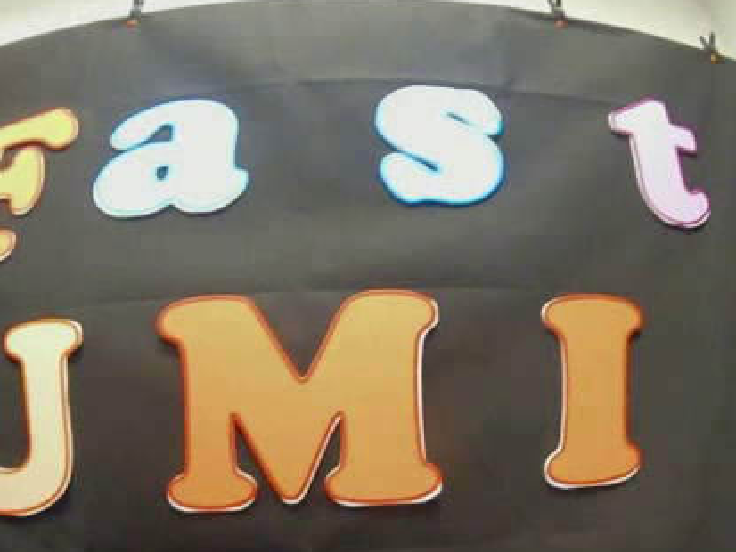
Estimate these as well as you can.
> From where the camera is, is the surface at (20, 389) the more distant one compared to the surface at (339, 15)?
A. No
B. Yes
A
> From where the camera is, is the surface at (433, 435) the more distant one compared to the surface at (362, 191)?
A. Yes
B. No
B
> If you measured straight from the surface at (20, 389) to the surface at (252, 301) with a ruler, what would you get?
A. 18.4 cm
B. 5.1 cm
C. 9.6 cm
D. 35.1 cm
D
> Tell me the distance between the surface at (362, 191) and the surface at (339, 15).
A. 19.9 cm
B. 81.2 cm
C. 9.8 cm
D. 40.1 cm
D
> What is the distance between the camera and the surface at (432, 127)?
A. 82.7 cm
B. 46.4 cm
C. 14.6 cm
D. 26.0 cm
A
> I'd like the distance from the camera to the surface at (514, 316).
A. 158.8 cm
B. 73.4 cm
C. 108.0 cm
B
> What's the depth of the surface at (252, 301) in this frame?
A. 72.7 cm
B. 22.5 cm
C. 40.4 cm
D. 12.5 cm
A
